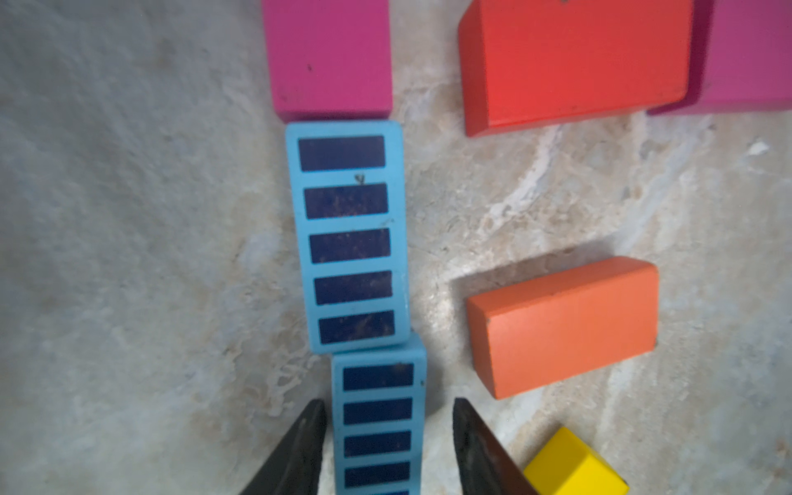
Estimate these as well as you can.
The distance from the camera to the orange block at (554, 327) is 9 centimetres.
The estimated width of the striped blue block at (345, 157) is 3 centimetres.
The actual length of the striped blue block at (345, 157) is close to 6 centimetres.
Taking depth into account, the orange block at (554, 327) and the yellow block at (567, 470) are 6 centimetres apart.
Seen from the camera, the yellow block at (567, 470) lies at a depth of 10 centimetres.
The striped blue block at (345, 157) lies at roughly 7 centimetres from the camera.
